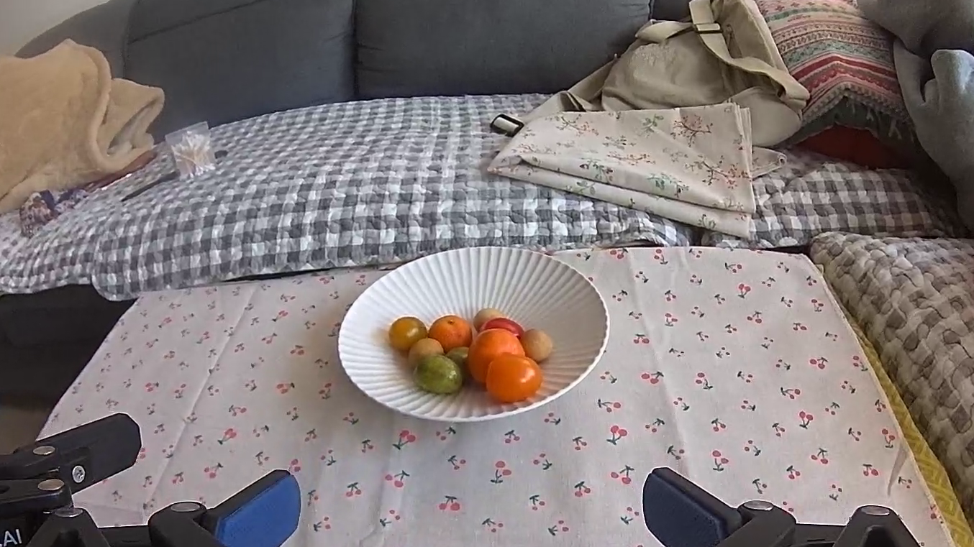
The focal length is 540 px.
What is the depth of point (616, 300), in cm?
49.2
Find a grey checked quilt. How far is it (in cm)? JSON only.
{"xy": [933, 307], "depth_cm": 35.6}
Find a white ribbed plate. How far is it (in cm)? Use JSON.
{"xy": [545, 294], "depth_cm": 46.3}
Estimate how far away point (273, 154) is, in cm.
74.0
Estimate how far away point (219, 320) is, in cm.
53.0
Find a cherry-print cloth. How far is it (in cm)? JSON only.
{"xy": [733, 375], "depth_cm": 40.1}
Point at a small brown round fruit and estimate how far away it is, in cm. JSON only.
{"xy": [537, 343], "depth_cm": 40.4}
